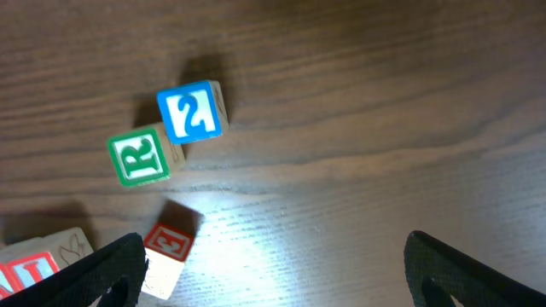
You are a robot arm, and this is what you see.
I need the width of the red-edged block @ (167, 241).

It's about 2.8 cm across.

